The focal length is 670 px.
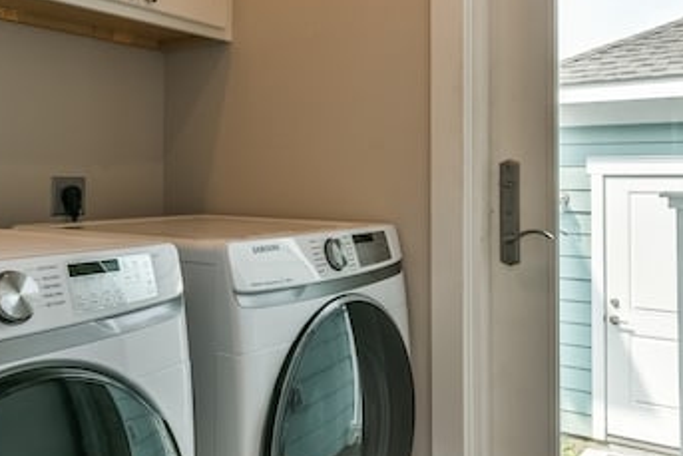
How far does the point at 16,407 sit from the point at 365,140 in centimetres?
111

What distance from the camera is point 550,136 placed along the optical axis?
1.58 metres

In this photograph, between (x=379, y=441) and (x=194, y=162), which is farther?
(x=194, y=162)

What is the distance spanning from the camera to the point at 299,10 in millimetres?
1814

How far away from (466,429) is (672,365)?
0.46 meters

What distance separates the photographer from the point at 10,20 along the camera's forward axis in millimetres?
1639

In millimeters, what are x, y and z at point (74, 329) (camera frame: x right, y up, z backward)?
(-354, -134, -876)

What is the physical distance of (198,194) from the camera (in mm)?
2041

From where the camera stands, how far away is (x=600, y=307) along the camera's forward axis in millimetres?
1582

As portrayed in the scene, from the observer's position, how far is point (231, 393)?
113 cm

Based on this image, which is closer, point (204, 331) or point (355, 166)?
point (204, 331)

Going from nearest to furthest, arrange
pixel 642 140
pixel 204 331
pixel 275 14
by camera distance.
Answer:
pixel 204 331
pixel 642 140
pixel 275 14

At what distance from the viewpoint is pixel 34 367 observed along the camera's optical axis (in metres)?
0.82

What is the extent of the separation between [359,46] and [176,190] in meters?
0.76

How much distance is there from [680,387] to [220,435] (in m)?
1.00

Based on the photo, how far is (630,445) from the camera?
1.58m

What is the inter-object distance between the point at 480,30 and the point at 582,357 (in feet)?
2.60

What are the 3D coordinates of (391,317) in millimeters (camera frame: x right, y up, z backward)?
(110, -201, -1566)

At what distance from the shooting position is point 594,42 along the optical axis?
60.9 inches

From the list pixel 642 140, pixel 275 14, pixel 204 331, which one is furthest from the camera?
pixel 275 14

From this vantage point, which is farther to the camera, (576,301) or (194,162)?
(194,162)

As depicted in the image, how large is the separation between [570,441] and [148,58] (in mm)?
1577

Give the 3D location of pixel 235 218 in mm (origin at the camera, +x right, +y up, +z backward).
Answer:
(-300, 30, -1880)
